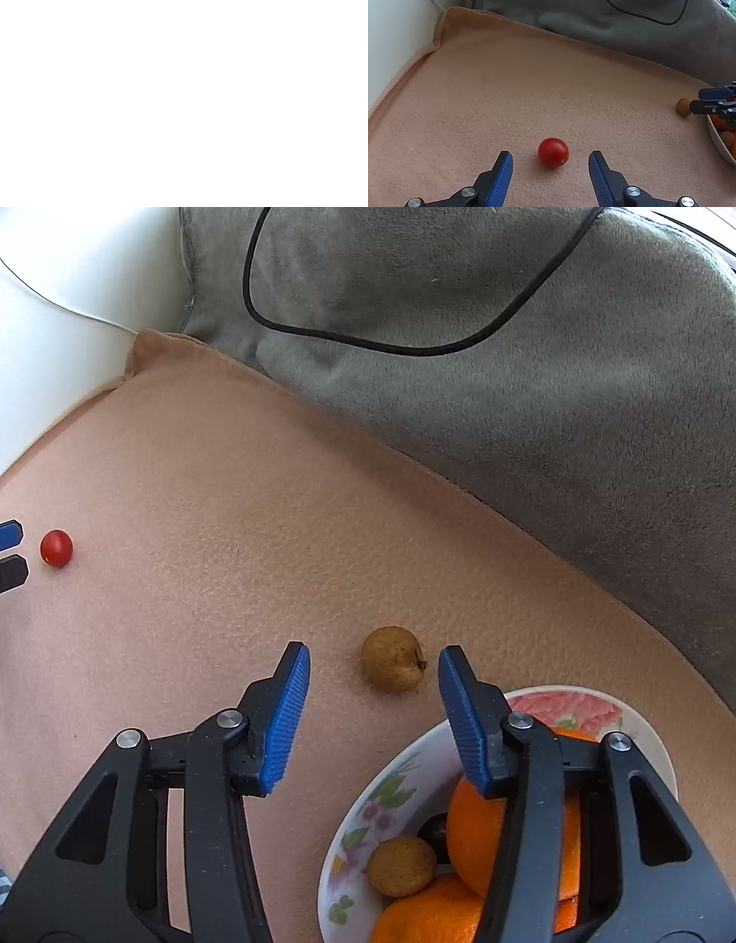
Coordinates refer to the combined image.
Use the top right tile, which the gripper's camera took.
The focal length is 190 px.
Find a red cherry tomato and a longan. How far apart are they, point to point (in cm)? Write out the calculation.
Red cherry tomato: at (553, 156), depth ≈ 13.9 cm
Longan: at (683, 107), depth ≈ 23.2 cm
Difference in the image plane ≈ 19.9 cm
Depth difference = 23.2 − 13.9 = 9.3 cm
Distance = √(difference in the image plane² + depth difference²) = √(19.9² + 9.3²) = 22.0 cm
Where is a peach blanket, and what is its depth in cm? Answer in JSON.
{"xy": [524, 93], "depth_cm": 20.2}
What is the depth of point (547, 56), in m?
0.259
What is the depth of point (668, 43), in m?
0.258
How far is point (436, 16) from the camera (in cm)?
20.8
